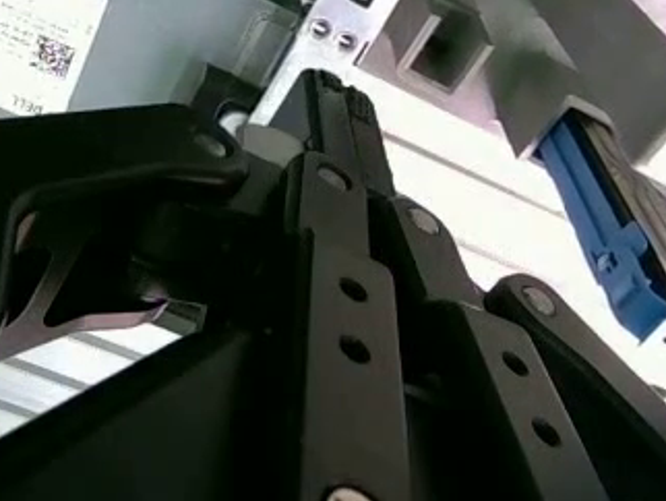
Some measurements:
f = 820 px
I need to know: is the surface at (501, 286) nearer the camera than the surface at (69, 355) is? Format: JSON

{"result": true}

The surface at (425, 27) vs the surface at (143, 489): is the first one farther from the camera? Format: JSON

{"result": true}

Of the surface at (178, 278) and the surface at (354, 361), which is a longer way from the camera? Format: JSON

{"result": "surface at (178, 278)"}

The surface at (174, 247) — depth (cm)? Format: JSON

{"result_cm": 11.0}

What's the 3D distance the surface at (425, 27) to the surface at (174, 247) (cm)? Format: JSON

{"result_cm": 23.8}

